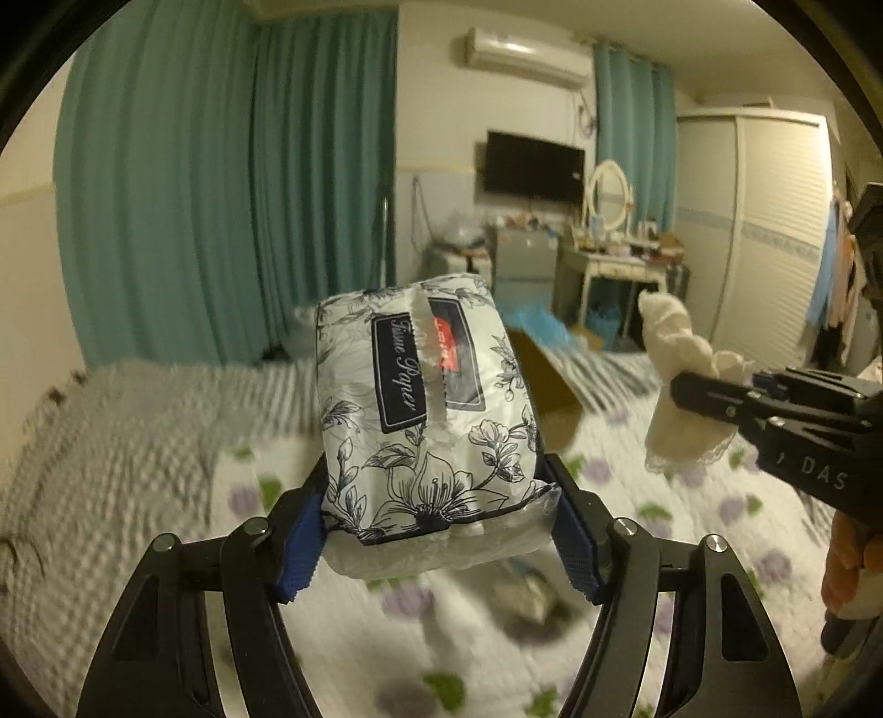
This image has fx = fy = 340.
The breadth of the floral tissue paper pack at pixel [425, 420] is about 7 cm.
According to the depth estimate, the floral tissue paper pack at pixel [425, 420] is 10 cm from the camera.
